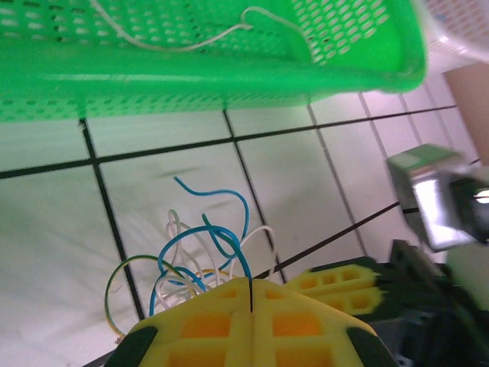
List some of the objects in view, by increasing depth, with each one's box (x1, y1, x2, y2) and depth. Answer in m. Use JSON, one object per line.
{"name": "green plastic basket", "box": [0, 0, 426, 121], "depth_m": 0.077}
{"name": "green yellow wire", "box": [104, 255, 184, 337], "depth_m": 0.163}
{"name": "white wire", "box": [155, 287, 188, 310], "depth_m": 0.167}
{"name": "white wire", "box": [155, 275, 202, 310], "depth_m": 0.170}
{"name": "white wire", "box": [166, 209, 181, 266], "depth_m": 0.186}
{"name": "white plastic basket", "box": [413, 0, 489, 73], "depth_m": 0.413}

